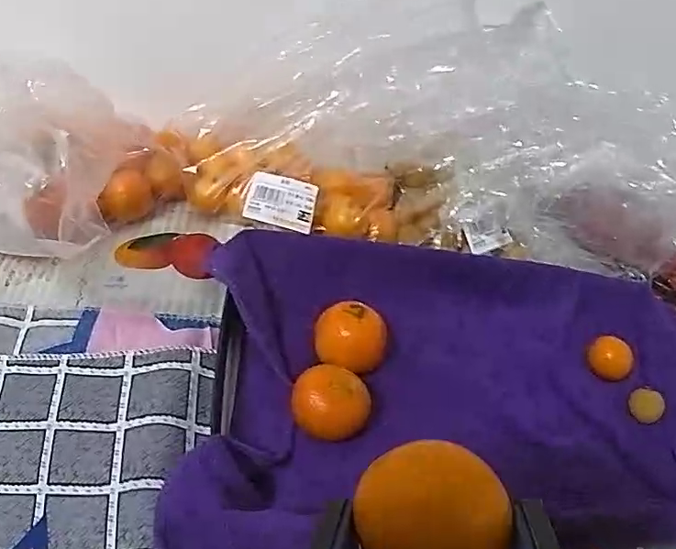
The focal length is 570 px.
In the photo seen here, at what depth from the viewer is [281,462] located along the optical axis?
28.0 centimetres

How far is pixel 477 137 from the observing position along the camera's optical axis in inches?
16.79

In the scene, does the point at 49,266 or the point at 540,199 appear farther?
the point at 540,199

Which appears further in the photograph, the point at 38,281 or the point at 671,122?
the point at 38,281

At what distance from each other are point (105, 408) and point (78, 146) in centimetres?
16.5

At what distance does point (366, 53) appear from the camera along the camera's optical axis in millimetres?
394

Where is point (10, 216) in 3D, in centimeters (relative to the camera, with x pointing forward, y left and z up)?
(32.8, 21.7, 4.6)

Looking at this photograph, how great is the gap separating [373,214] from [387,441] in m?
0.191

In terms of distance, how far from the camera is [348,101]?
0.415 metres

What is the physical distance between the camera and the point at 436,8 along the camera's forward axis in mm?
353

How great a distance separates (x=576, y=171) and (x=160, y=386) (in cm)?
32.5

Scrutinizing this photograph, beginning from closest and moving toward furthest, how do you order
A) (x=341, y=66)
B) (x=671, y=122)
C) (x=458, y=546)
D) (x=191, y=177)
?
(x=458, y=546) → (x=671, y=122) → (x=341, y=66) → (x=191, y=177)

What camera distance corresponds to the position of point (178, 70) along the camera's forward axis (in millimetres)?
451

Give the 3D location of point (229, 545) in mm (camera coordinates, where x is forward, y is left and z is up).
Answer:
(226, 51, -116)

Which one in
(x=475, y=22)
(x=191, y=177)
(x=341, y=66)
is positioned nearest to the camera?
(x=475, y=22)

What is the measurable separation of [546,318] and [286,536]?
25.9cm

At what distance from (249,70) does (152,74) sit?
0.104 metres

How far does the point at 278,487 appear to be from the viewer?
270 millimetres

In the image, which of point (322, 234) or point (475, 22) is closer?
point (475, 22)

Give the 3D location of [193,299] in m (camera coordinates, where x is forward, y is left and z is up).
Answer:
(0.370, 0.097, -0.014)

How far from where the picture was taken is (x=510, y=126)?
413 millimetres

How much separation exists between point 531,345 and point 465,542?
29.9 cm

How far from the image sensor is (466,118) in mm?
425
